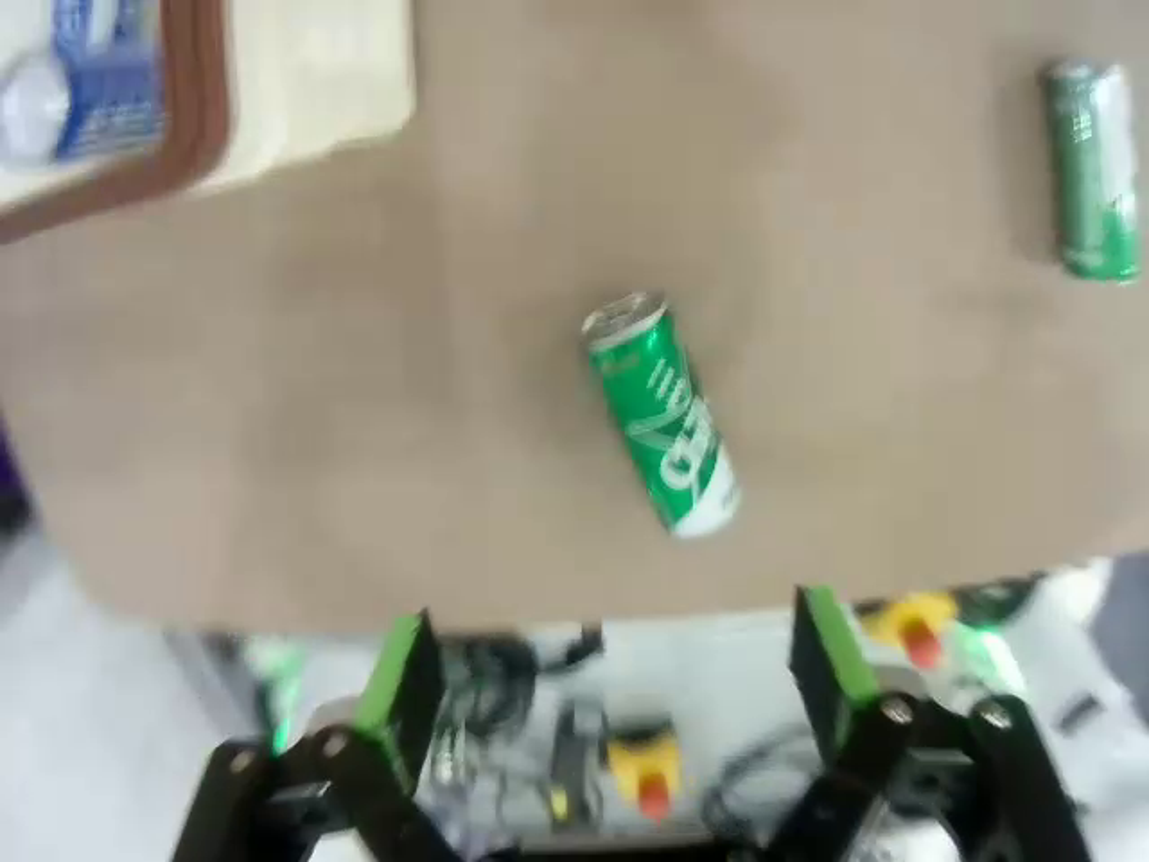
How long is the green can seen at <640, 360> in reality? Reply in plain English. It comes to about 14.2 centimetres.
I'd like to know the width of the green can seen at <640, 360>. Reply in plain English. I'd estimate 4.6 centimetres.
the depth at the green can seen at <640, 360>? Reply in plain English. Looks like 31.5 centimetres.
